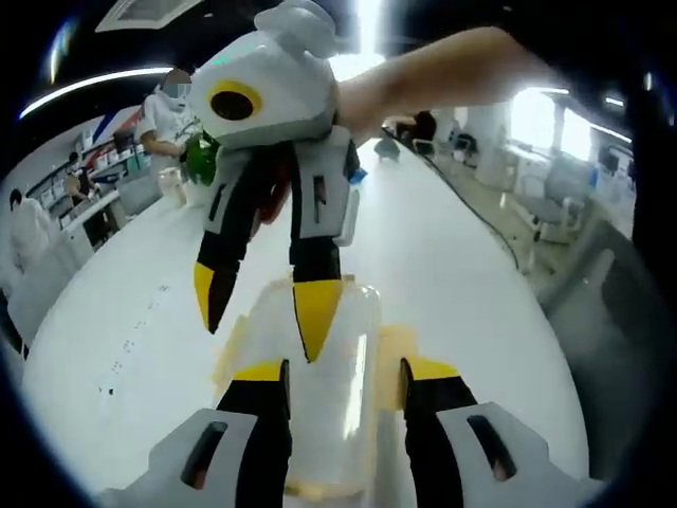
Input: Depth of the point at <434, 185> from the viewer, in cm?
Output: 63.1 centimeters
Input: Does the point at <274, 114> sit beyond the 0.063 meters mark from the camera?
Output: Yes
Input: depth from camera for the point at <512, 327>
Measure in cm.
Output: 21.5 centimeters
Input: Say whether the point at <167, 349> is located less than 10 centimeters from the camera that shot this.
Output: No
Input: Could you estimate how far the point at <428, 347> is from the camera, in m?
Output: 0.214 meters
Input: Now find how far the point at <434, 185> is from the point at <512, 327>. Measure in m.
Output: 0.518 meters
